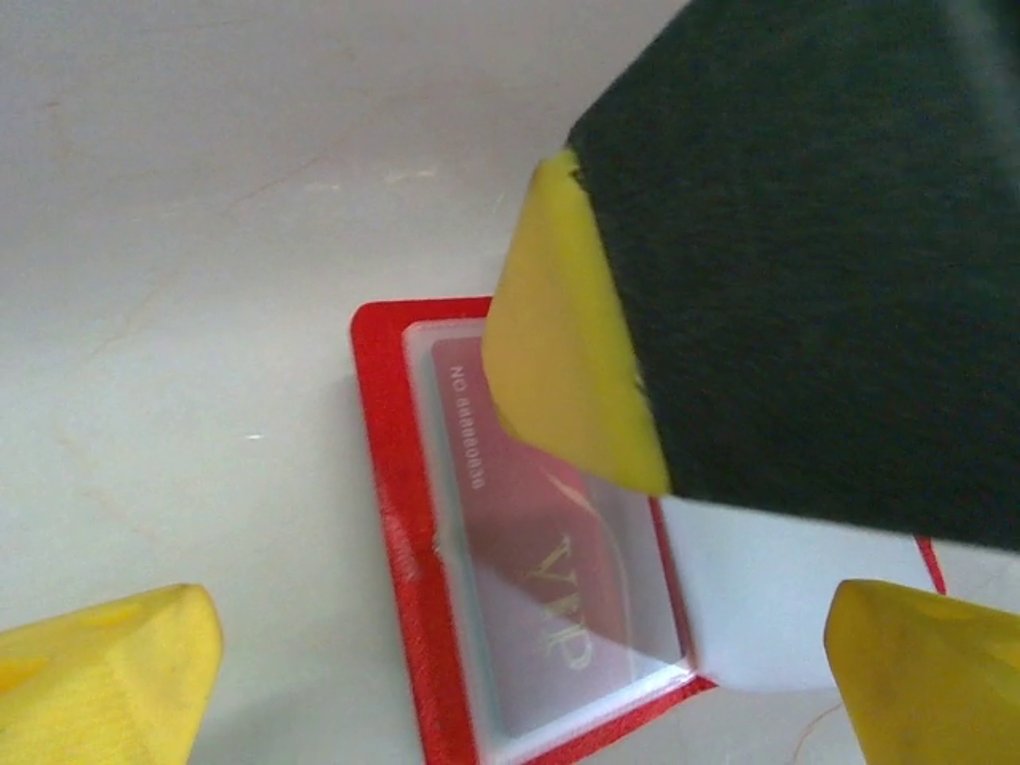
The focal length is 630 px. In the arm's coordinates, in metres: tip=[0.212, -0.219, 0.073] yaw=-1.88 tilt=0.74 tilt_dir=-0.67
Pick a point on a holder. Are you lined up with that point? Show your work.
Holder: pixel (396, 528)
Going straight down, the gripper lands at: (456, 588)
Gap right in the image ≈ -0.013 m
Gap up in the image ≈ 0.013 m
Image right, in the arm's axes = (cos(yaw), sin(yaw)) = (cos(-1.88), sin(-1.88)) = (-0.304, -0.953)
Image up, in the arm's axes = (-sin(yaw), cos(yaw)) = (0.953, -0.304)
Move = gap right × image right + gap up × image up = -0.013 × (-0.304, -0.953) + 0.013 × (0.953, -0.304) = (0.016, 0.008) m
Target = tip + move = (0.212, -0.219) + (0.016, 0.008) = (0.228, -0.211) m
Length of the move = √(0.016² + 0.008²) = 0.018 m
Lined up (within 0.02 m)? 0.018 < 0.02, so yes
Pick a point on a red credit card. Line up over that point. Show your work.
Red credit card: pixel (542, 558)
Going straight down, the gripper lands at: (456, 588)
Gap right in the image ≈ 0.020 m
Gap up in the image ≈ 0.005 m
Image right, in the arm's axes = (cos(yaw), sin(yaw)) = (cos(-1.88), sin(-1.88)) = (-0.304, -0.953)
Image up, in the arm's axes = (-sin(yaw), cos(yaw)) = (0.953, -0.304)
Move = gap right × image right + gap up × image up = 0.020 × (-0.304, -0.953) + 0.005 × (0.953, -0.304) = (-0.001, -0.021) m
Target = tip + move = (0.212, -0.219) + (-0.001, -0.021) = (0.211, -0.240) m
Length of the move = √((-0.001)² + (-0.021)²) = 0.021 m
Lined up before moving (within 0.02 m)? 0.021 ≥ 0.02, so no
